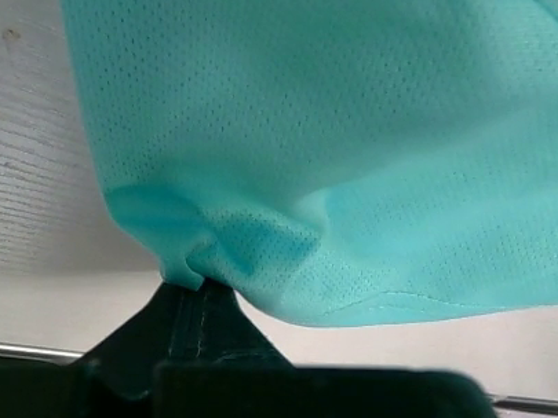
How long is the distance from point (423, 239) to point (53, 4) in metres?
0.099

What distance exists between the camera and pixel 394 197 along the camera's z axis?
12.2cm

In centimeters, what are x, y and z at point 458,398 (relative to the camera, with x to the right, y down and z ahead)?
(1.1, 1.2, 3.5)

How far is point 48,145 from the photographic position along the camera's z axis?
10.0cm

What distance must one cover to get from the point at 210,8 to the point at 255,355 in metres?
0.054

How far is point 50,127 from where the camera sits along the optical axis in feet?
0.316

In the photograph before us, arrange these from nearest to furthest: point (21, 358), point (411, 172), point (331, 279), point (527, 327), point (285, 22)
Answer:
1. point (285, 22)
2. point (411, 172)
3. point (331, 279)
4. point (21, 358)
5. point (527, 327)

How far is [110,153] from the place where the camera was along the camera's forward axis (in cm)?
10.1

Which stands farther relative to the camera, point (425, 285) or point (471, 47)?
point (425, 285)

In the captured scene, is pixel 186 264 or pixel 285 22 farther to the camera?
pixel 186 264

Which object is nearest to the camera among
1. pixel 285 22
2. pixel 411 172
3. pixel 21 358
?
pixel 285 22

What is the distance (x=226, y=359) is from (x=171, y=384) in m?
0.047

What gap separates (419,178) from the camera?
4.62 inches

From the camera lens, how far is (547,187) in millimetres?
125

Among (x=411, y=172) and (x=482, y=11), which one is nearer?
(x=482, y=11)

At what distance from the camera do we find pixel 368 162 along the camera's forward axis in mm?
110

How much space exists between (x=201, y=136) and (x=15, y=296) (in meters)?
0.091

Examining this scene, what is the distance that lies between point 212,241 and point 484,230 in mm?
67

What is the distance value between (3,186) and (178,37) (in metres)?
0.053

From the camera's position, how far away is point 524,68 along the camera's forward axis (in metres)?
0.096

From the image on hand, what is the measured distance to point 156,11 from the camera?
0.080 m

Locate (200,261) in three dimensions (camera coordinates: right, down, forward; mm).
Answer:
(-18, 12, 122)

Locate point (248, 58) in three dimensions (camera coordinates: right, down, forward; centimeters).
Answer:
(-0.5, -2.5, 8.9)
